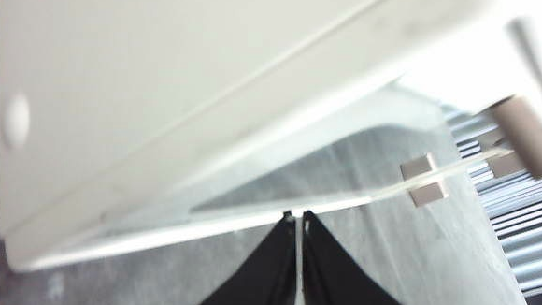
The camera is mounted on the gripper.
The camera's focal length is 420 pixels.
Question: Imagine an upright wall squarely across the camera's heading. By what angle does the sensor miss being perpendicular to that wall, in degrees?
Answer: 57 deg

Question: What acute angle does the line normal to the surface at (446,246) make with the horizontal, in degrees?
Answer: 90 deg

